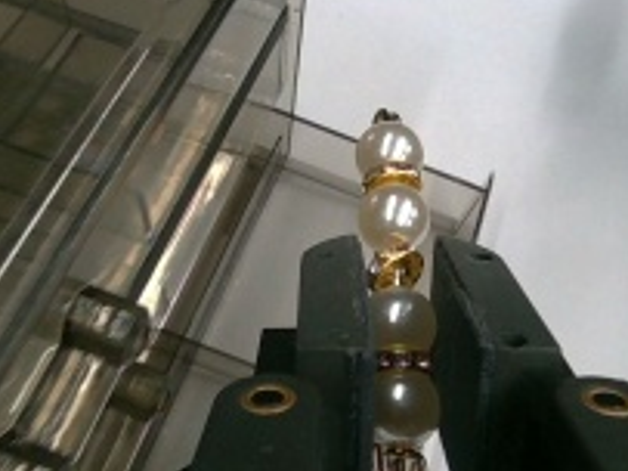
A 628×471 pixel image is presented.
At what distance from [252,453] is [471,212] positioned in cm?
16.0

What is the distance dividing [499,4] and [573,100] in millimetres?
55

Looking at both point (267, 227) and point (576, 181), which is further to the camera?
point (576, 181)

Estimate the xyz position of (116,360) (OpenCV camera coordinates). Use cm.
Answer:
(-3.2, 2.0, 10.8)

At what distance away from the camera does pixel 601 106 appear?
26.1 cm

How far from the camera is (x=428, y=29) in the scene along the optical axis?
0.272 metres

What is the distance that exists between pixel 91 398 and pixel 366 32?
7.90 inches

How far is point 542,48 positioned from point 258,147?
132 millimetres

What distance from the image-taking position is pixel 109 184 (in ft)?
0.349

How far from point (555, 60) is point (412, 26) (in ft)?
0.195

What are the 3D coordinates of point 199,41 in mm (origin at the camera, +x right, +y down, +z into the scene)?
(-20, -35, 122)

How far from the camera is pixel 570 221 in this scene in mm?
234

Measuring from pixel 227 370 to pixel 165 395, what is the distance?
0.061ft

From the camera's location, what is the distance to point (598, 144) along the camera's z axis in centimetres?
25.2

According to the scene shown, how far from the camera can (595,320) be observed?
216 millimetres

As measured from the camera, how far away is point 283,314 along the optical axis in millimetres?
205

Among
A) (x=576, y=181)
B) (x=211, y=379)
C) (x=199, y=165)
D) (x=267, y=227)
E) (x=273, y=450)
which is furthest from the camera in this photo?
(x=576, y=181)

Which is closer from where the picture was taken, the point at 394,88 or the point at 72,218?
the point at 72,218

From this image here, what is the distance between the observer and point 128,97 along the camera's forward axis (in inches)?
4.43

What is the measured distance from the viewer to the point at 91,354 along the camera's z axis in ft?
0.351

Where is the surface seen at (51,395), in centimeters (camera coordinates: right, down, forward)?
(-4.1, 2.5, 10.5)

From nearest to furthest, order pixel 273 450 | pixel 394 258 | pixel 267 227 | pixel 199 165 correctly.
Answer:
pixel 273 450 < pixel 394 258 < pixel 199 165 < pixel 267 227

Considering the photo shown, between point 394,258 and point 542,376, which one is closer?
point 542,376
